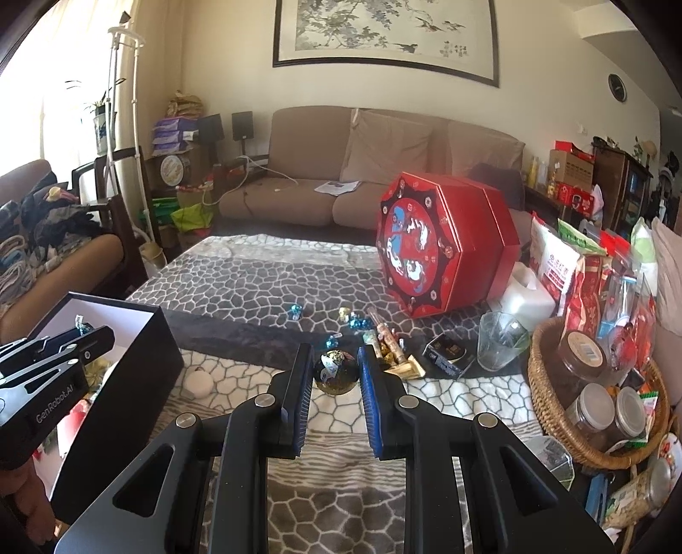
Operator: How much distance separates the camera from the gold foil ball at (336,371)?
Robot: The gold foil ball at (336,371) lies at roughly 107 mm from the camera.
Operator: Range to the desk at (238,289)?
Robot: The distance between the lens and the desk at (238,289) is 552 mm.
Operator: Give me the range from the camera to the spot at (205,176).
Robot: The z-distance from the camera to the spot at (205,176) is 1730 mm.
Operator: Say whether the spot at (351,176) is located less than 2000 mm from the camera that shot this.
Robot: Yes.
